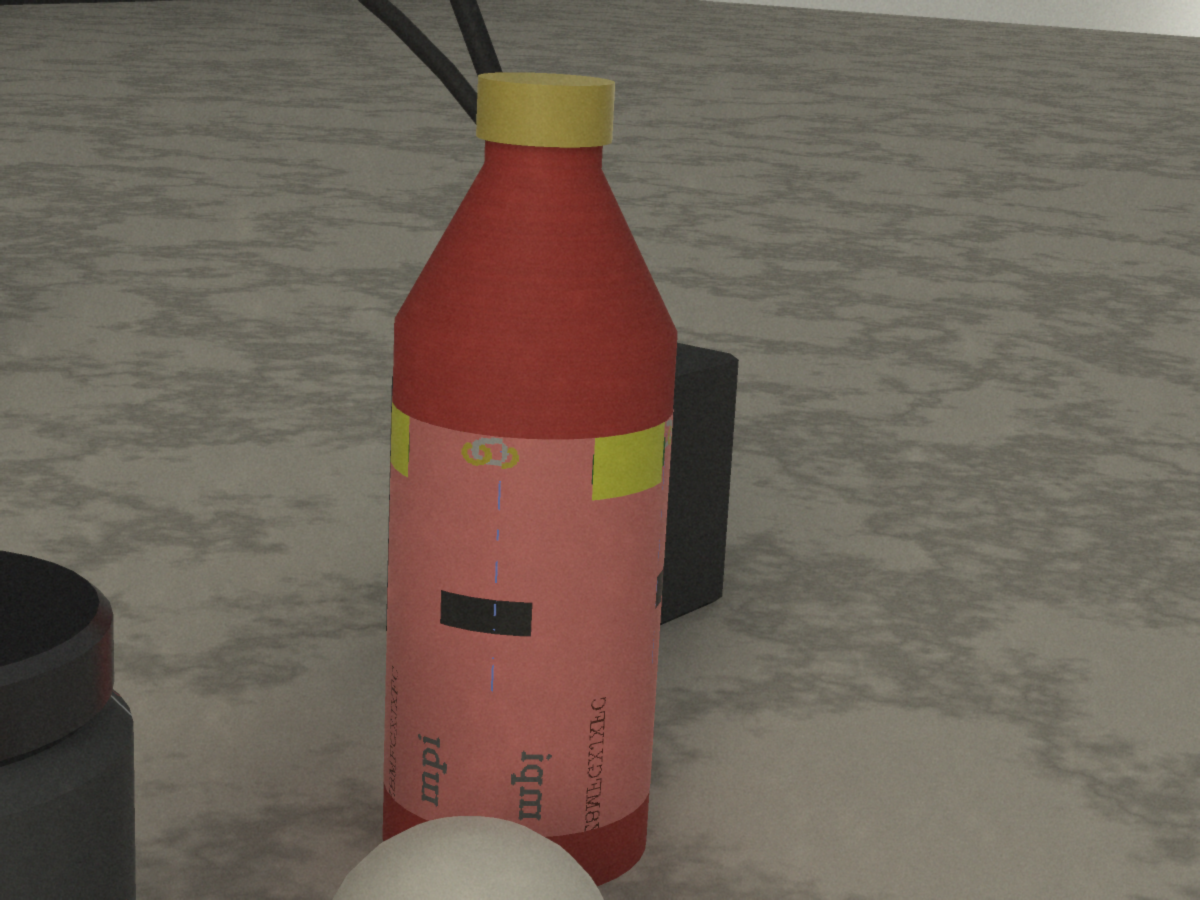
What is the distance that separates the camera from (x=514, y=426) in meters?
0.422

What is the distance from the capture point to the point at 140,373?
2.997 feet

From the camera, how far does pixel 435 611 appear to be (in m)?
0.439

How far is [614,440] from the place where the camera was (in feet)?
1.406

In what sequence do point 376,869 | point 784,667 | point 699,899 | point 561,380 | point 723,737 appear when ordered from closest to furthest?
point 376,869 → point 561,380 → point 699,899 → point 723,737 → point 784,667

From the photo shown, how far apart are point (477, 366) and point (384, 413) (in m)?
0.450

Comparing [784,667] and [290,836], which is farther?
[784,667]

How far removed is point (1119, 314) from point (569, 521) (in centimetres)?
81.5

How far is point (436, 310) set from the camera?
0.428 metres

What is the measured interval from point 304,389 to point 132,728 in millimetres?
600

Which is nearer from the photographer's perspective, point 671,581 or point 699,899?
point 699,899

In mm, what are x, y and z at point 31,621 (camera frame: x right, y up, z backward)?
(-84, -25, -293)

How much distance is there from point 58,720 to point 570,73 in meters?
2.421

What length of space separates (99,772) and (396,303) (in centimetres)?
82.0

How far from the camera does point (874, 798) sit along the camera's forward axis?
51.1 cm

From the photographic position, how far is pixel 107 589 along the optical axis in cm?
63.3

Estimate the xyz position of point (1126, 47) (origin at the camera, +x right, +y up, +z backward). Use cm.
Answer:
(103.4, 79.1, -390.1)

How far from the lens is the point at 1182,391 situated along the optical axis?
3.233ft

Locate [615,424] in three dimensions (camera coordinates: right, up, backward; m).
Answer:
(0.003, 0.005, -0.428)

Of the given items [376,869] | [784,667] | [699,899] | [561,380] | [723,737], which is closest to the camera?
[376,869]

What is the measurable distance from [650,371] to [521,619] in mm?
61

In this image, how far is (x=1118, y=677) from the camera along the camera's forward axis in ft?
1.979
